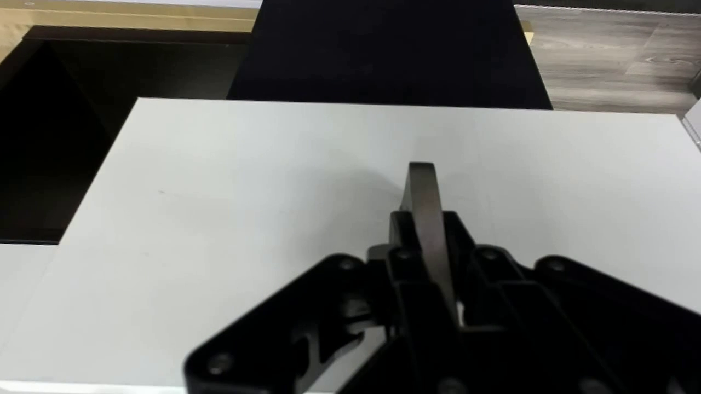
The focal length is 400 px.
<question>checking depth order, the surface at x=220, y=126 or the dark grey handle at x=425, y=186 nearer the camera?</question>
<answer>That's the dark grey handle at x=425, y=186.</answer>
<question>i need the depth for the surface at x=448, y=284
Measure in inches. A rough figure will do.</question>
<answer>About 5 in from the camera.</answer>
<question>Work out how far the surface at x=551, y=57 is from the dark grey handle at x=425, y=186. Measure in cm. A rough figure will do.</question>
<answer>They're about 185 cm apart.</answer>
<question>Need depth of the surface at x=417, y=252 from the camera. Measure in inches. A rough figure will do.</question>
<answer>The camera is 5 in from the surface at x=417, y=252.</answer>
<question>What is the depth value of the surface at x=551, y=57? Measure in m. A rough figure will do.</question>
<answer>Around 1.71 m.</answer>
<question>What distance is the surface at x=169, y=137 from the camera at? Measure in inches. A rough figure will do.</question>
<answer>About 9 in from the camera.</answer>
